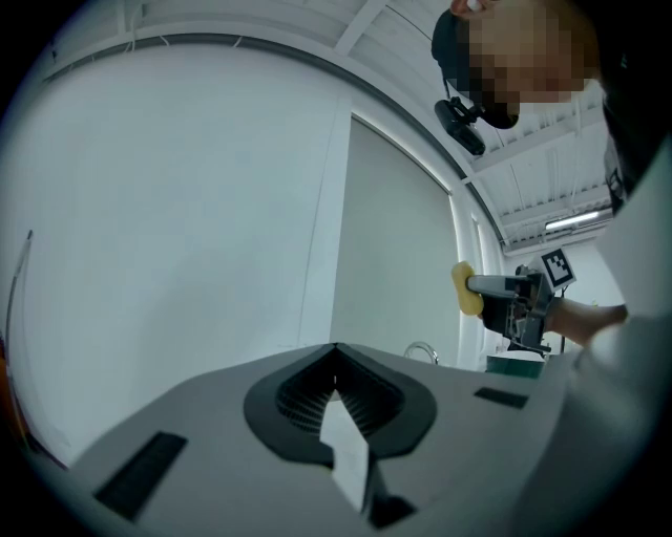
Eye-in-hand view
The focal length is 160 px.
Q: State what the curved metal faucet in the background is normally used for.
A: It is normally used to dispense water.
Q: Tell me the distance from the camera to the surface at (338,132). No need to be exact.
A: The distance between the lens and the surface at (338,132) is 62 centimetres.
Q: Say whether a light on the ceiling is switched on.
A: Yes, it is on.
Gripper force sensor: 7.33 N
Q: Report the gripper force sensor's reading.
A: The gripper force sensor reads 7.33 N.
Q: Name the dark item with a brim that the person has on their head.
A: A cap.
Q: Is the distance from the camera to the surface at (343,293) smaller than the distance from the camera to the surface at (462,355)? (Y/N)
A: Y
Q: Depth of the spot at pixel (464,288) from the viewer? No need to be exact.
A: In this image, the depth of the spot at pixel (464,288) is roughly 21 centimetres.
